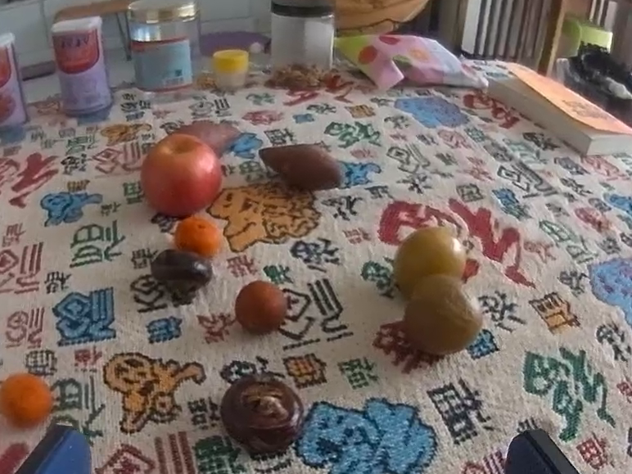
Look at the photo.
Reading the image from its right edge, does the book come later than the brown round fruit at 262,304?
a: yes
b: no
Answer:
b
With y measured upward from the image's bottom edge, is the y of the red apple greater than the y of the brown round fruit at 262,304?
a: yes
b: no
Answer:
a
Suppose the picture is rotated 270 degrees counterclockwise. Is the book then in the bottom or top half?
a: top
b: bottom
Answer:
b
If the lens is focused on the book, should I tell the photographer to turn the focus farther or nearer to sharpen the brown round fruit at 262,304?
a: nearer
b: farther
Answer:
a
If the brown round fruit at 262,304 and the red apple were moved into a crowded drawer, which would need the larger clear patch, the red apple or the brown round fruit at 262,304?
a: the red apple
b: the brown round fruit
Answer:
a
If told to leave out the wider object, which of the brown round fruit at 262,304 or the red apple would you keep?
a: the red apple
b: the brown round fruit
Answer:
b
